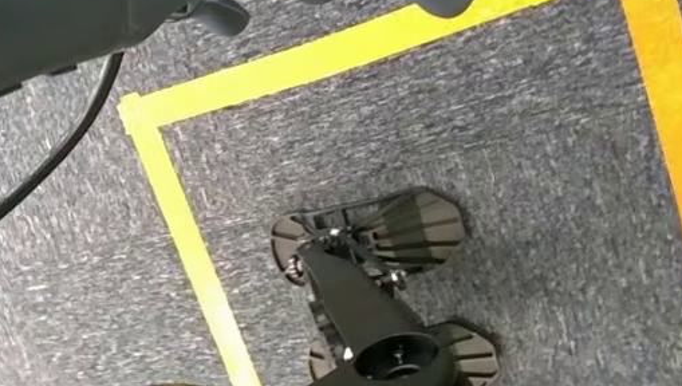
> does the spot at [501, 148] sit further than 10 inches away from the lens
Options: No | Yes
Yes
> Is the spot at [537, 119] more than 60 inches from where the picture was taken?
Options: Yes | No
No
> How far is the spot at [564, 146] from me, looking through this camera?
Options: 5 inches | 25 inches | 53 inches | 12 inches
25 inches
